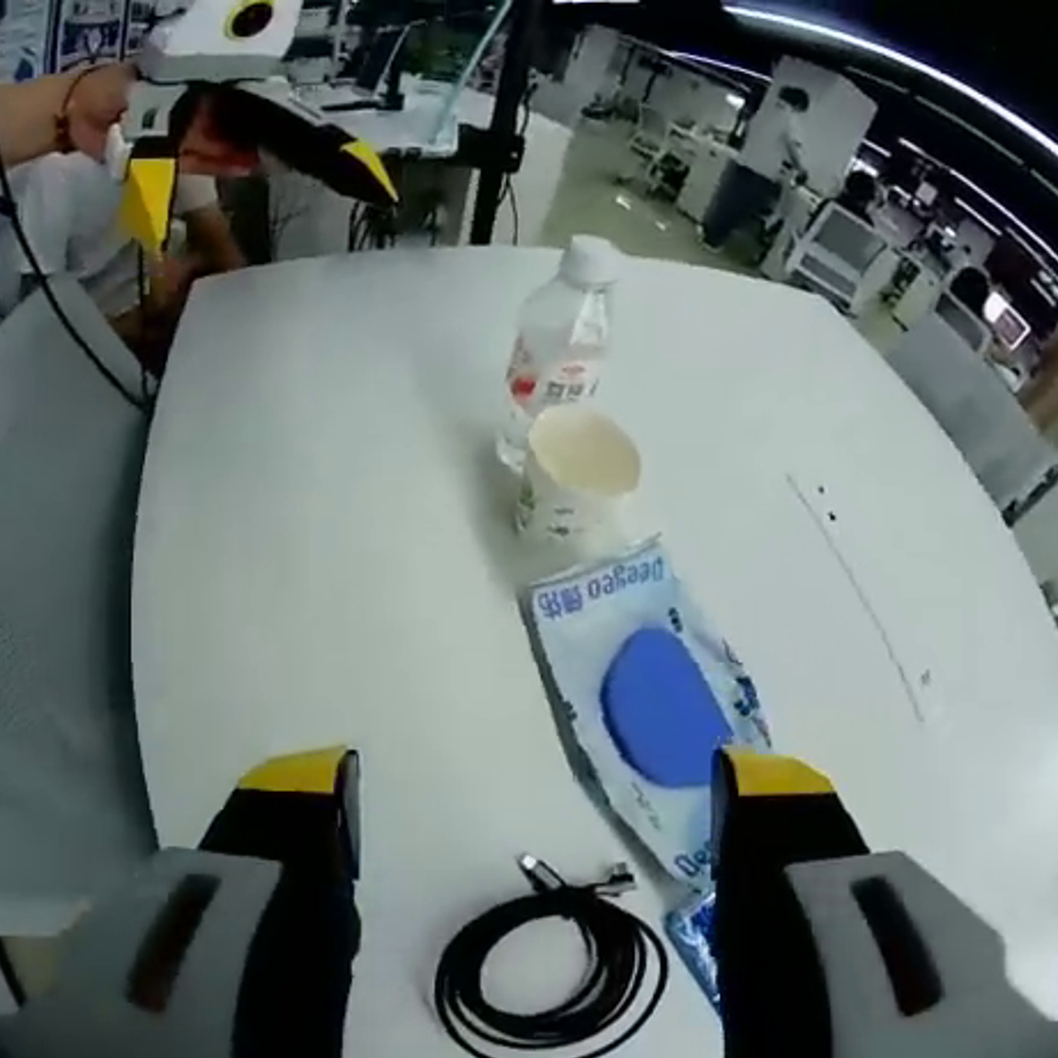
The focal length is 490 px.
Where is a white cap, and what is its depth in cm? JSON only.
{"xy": [594, 263], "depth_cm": 23.1}
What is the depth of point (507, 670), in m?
0.279
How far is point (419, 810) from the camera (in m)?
0.223
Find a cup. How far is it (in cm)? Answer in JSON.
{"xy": [583, 465], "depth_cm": 27.2}
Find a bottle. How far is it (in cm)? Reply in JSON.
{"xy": [562, 343], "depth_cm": 26.6}
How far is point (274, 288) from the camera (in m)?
0.446
